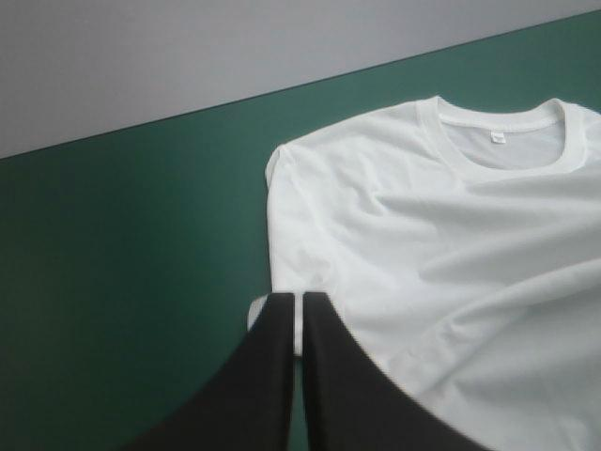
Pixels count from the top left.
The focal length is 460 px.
- more remote of the surface at (174, 403) and the surface at (277, 334): the surface at (174, 403)
- the surface at (202, 414) observed depth: 6.7 centimeters
- camera range to the surface at (335, 417): 6.6 centimeters
